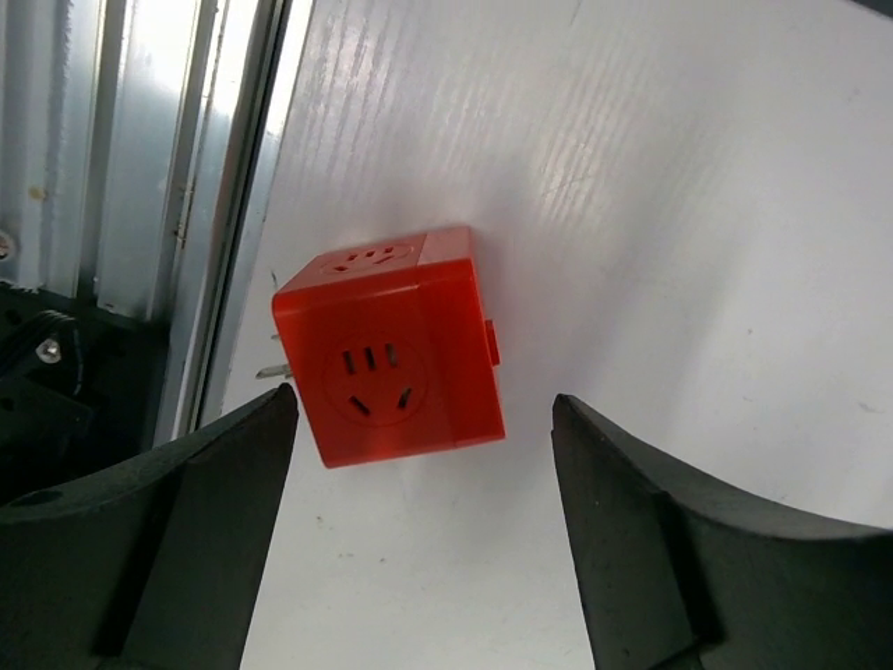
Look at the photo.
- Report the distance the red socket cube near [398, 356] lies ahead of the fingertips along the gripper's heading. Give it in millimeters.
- 14mm
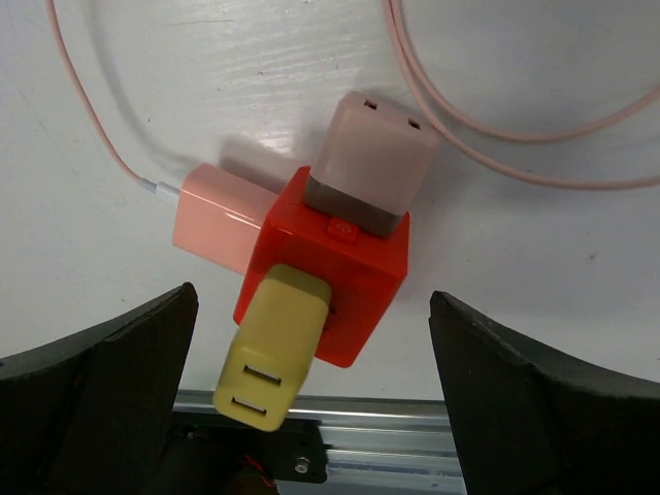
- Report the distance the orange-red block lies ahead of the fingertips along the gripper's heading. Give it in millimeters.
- 11mm
